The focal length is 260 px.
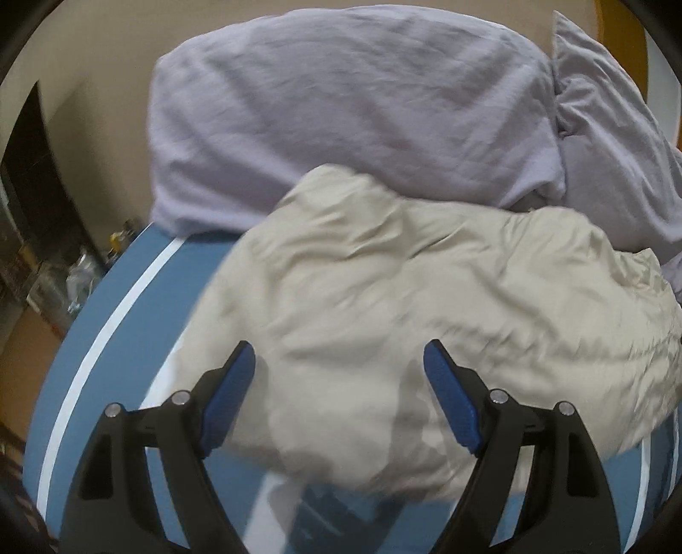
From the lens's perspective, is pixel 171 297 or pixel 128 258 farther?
pixel 128 258

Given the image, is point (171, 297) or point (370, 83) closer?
point (370, 83)

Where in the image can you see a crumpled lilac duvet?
[341, 107]

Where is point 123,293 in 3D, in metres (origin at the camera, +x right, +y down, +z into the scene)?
(-0.290, 0.021, 0.263)

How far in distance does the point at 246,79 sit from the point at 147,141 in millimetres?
443

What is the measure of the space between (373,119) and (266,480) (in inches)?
12.99

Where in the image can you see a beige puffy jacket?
(404, 298)

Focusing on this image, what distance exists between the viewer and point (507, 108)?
206 millimetres

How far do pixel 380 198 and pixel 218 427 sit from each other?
0.19 metres

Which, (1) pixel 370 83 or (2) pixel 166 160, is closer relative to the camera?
(1) pixel 370 83

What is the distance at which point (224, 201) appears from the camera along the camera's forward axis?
1.011 ft

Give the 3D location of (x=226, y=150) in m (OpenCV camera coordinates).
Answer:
(-0.134, -0.151, 0.263)

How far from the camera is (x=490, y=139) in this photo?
0.745 feet

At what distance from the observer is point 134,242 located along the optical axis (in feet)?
1.14

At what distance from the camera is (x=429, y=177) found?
259mm

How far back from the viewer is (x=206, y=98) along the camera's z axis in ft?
0.79

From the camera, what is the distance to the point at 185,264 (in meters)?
0.30

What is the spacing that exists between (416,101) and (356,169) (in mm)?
103

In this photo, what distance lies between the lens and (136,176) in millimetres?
528
